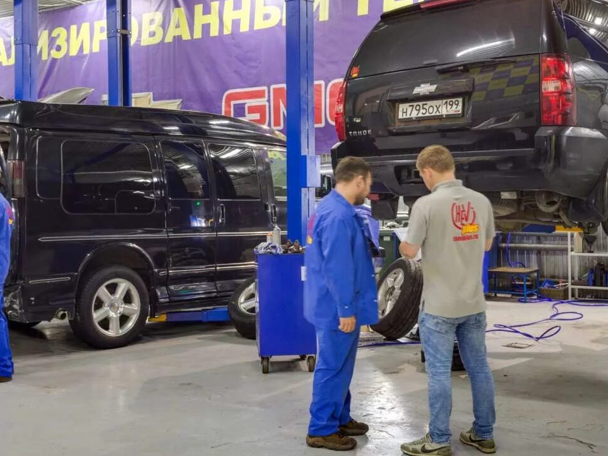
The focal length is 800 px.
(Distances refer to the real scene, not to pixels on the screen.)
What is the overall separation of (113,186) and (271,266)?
5.70 feet

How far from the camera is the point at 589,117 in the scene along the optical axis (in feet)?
14.7

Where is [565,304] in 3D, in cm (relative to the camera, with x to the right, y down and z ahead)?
(323, 94, 1004)

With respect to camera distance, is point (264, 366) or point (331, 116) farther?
point (331, 116)

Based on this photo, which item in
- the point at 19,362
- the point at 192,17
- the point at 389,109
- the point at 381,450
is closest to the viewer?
the point at 381,450

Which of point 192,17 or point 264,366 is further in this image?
point 192,17

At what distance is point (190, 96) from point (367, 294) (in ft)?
32.3

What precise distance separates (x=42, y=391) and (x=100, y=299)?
1.51m

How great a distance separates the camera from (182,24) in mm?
13309

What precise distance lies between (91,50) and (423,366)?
10328mm

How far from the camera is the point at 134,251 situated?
6.75 m

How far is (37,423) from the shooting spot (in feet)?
14.5

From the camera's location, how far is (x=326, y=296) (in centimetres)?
394

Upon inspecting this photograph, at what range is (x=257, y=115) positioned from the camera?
12.3m

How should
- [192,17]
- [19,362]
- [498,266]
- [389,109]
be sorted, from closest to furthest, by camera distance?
1. [389,109]
2. [19,362]
3. [498,266]
4. [192,17]

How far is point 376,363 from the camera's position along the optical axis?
19.9ft

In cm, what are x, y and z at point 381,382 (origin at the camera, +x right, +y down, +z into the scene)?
(51, 103, 542)

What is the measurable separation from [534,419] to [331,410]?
1.26 meters

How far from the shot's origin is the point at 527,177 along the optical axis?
445 centimetres

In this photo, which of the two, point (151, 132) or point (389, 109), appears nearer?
point (389, 109)

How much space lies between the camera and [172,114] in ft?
23.8

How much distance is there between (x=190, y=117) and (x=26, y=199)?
187 cm

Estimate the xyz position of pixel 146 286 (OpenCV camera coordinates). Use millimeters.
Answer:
(-1360, 502, 6885)
